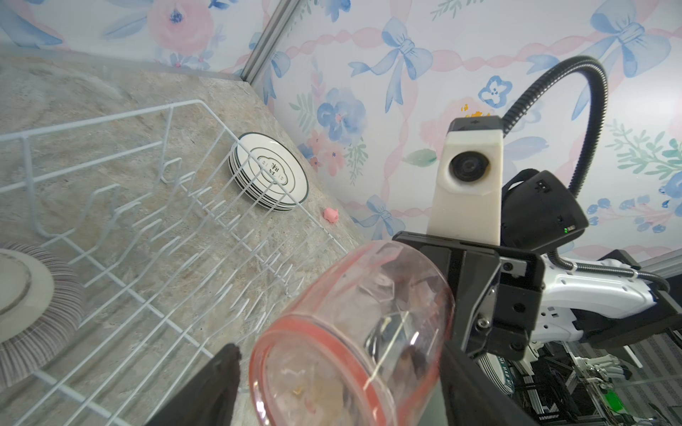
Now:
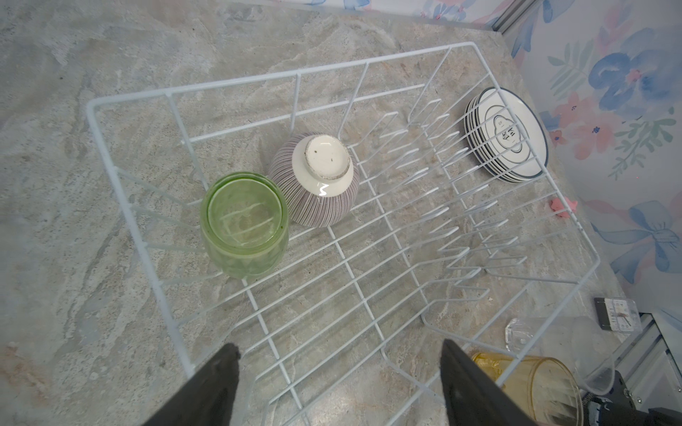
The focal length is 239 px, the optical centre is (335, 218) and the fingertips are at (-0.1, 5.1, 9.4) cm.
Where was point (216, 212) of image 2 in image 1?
out of view
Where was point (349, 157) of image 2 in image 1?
[38, 266]
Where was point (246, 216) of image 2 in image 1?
out of view
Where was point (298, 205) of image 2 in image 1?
out of view
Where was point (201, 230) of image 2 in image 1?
out of view
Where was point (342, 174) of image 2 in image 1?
[19, 298]
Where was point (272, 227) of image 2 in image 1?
out of view
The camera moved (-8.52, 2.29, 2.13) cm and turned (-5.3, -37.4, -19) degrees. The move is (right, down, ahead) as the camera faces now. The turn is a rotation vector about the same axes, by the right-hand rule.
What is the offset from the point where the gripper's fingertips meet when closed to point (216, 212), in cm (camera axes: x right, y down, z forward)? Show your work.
Same point in image 1: out of view, so can't triangulate
Depth by eye ≈ 17.3 cm
Right of the camera = (x - centre x) × depth / focal length = (216 - 335) × 17.3 / 239 = -8.6 cm
Down from the camera = (y - centre y) × depth / focal length = (212 - 218) × 17.3 / 239 = -0.4 cm
From the fingertips = (right, down, depth) - fingertips = (-8.6, -0.4, 17.3) - (-0.1, 5.1, 9.4) = (-8.5, -5.5, 7.9) cm
If I closed now, would that point be between the fingertips? no
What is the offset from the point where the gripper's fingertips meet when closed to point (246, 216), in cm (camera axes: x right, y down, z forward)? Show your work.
Same point in image 1: out of view, so can't triangulate
Depth by eye ≈ 18.0 cm
Right of the camera = (x - centre x) × depth / focal length = (246 - 335) × 18.0 / 239 = -6.7 cm
Down from the camera = (y - centre y) × depth / focal length = (216 - 218) × 18.0 / 239 = -0.2 cm
From the fingertips = (right, down, depth) - fingertips = (-6.7, -0.2, 18.0) - (-0.1, 5.1, 9.4) = (-6.6, -5.3, 8.6) cm
If I closed now, would that point be between the fingertips? no
